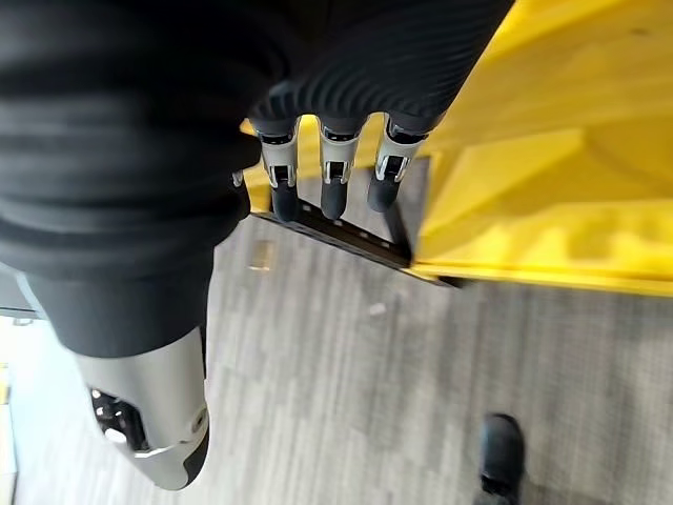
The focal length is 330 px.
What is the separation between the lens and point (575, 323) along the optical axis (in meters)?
0.585

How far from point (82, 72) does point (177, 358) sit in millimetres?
53

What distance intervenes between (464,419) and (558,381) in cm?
18.2

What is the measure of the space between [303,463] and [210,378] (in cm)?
45.4

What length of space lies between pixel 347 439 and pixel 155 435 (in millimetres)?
818

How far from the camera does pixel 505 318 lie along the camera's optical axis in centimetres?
65.0

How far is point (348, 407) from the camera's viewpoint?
0.813 m

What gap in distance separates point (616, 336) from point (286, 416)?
29.72 inches

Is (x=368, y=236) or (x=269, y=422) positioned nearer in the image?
(x=368, y=236)

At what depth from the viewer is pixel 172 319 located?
66 millimetres

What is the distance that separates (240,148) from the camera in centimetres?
5.9

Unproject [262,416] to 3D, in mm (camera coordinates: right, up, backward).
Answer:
(-168, -427, -972)

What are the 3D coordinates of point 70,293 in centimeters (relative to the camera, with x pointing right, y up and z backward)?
(-4.2, -0.4, -5.6)

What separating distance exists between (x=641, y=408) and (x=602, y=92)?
58.1 cm

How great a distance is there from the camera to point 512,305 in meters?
0.647

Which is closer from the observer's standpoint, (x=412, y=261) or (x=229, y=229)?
(x=229, y=229)

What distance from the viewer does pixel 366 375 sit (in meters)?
0.803

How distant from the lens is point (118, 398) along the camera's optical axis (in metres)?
0.069

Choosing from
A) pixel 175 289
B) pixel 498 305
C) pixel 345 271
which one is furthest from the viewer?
pixel 345 271

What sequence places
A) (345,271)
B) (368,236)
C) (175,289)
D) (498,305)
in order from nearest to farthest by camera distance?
(175,289), (368,236), (498,305), (345,271)

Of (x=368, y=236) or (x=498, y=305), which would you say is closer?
(x=368, y=236)

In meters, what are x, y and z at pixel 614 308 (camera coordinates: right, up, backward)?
(0.499, -0.065, -0.559)

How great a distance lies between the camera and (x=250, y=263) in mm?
1155
